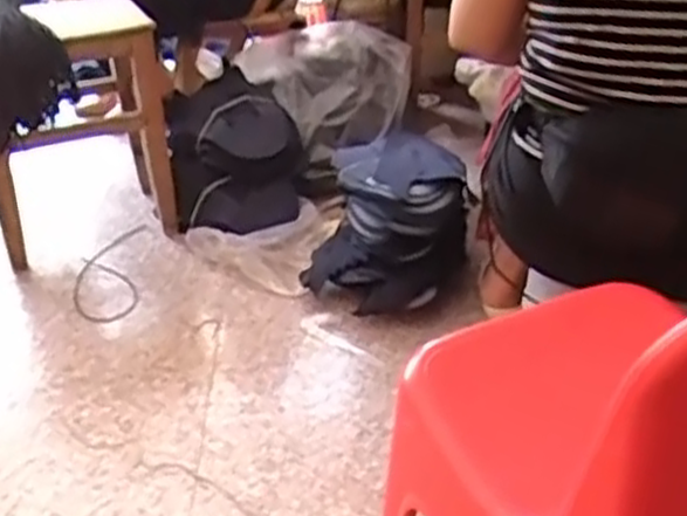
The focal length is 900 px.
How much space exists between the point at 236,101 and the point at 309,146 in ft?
0.592

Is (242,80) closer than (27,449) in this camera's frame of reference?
No

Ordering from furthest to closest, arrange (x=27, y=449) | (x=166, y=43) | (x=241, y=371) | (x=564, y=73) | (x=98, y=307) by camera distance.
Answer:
1. (x=166, y=43)
2. (x=98, y=307)
3. (x=241, y=371)
4. (x=27, y=449)
5. (x=564, y=73)

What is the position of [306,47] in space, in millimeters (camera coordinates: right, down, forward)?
(-82, -465, 1967)

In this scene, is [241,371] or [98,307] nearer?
[241,371]

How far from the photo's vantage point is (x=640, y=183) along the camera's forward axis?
976 mm

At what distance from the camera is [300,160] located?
1772mm

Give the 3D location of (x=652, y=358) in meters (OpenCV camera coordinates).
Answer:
(0.188, 0.061, 0.538)

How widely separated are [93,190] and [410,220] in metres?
0.824

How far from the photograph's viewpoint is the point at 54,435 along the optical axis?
128.1 cm

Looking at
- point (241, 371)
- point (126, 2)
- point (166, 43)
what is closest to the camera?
point (241, 371)

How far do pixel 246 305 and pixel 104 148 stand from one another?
24.73 inches

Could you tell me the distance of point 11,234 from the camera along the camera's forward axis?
5.490 feet

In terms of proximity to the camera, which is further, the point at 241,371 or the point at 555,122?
the point at 241,371

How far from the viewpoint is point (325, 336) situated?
1463 mm

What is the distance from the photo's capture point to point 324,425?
4.180 ft

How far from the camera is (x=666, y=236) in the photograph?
1.004m

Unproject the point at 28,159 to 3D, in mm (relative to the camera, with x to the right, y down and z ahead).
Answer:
(-664, -209, 1923)

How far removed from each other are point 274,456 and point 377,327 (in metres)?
0.315

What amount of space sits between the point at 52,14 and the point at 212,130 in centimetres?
38.5

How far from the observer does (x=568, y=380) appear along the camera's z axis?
0.903m

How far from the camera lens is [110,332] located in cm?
148.7

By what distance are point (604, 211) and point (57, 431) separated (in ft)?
2.657
